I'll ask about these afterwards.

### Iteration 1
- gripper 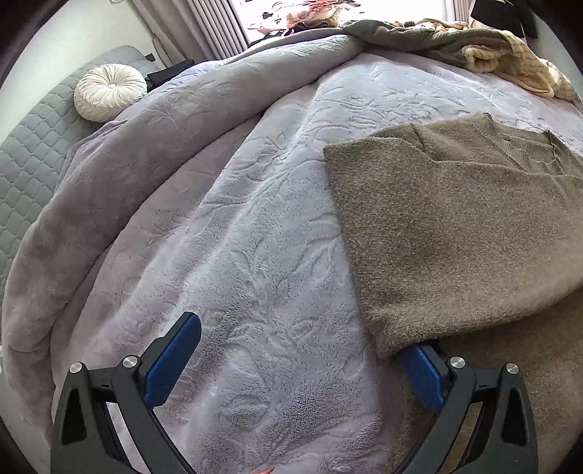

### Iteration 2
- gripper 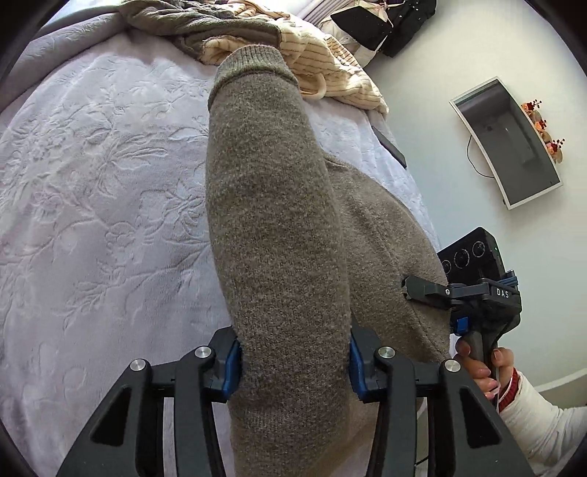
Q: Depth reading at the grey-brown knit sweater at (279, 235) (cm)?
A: 9.2
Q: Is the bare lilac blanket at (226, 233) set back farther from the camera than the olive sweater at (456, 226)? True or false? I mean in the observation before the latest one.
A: true
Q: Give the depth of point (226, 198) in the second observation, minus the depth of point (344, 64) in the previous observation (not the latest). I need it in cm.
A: -22.8
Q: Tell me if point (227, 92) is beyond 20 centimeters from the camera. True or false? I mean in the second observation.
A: false
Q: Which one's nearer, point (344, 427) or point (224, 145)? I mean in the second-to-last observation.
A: point (344, 427)
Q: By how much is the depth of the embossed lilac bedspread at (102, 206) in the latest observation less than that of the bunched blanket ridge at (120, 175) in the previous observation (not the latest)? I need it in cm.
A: 3.4
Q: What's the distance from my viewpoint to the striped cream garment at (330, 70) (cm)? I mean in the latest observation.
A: 42.7
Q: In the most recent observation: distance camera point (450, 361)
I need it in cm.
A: 6.4
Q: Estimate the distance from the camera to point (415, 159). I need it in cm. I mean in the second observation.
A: 121.3
